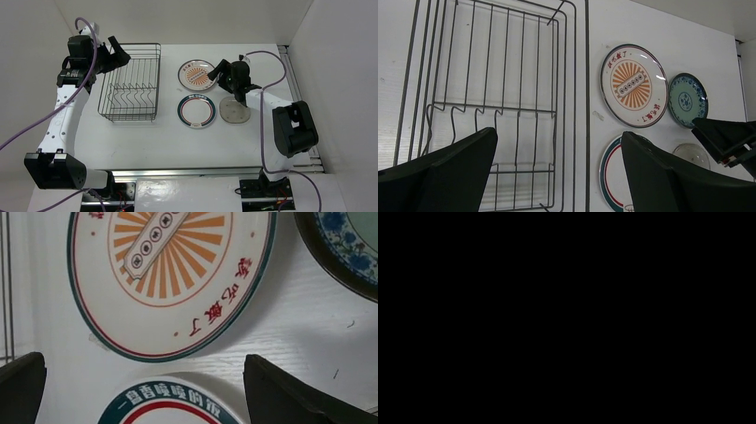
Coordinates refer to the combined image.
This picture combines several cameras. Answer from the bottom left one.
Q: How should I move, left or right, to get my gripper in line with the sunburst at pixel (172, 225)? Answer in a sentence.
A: Relative to the end effector, the sunburst at pixel (172, 225) falls on the right.
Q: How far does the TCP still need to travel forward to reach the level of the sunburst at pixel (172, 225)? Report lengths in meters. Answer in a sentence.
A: Along the gripper's pointing direction, the sunburst at pixel (172, 225) lies ahead of the fingertips by 0.163 metres.
